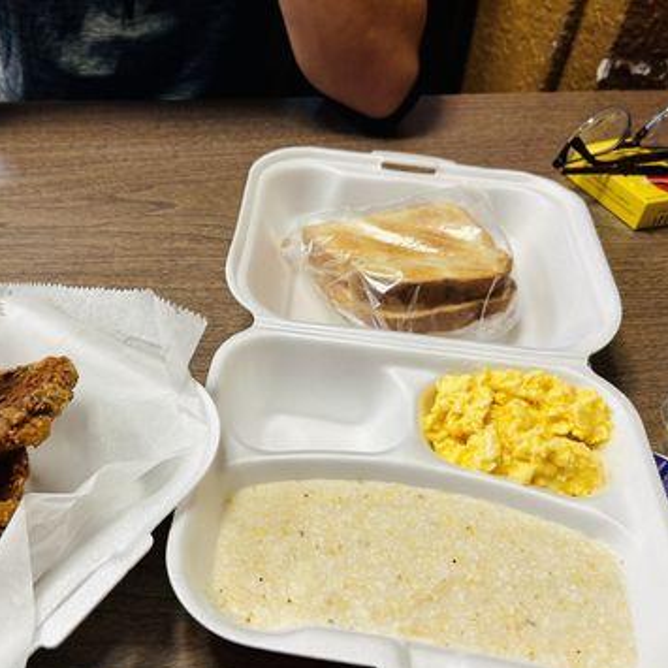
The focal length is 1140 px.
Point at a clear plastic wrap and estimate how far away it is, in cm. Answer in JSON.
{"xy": [413, 264], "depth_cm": 63.3}
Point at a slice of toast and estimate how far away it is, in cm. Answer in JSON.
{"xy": [411, 254], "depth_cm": 64.2}
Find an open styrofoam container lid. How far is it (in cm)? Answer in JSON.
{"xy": [384, 177], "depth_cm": 71.2}
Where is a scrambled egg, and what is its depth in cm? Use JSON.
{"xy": [520, 428], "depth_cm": 56.0}
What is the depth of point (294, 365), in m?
0.600
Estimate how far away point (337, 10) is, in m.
0.693
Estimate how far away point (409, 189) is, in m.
0.709
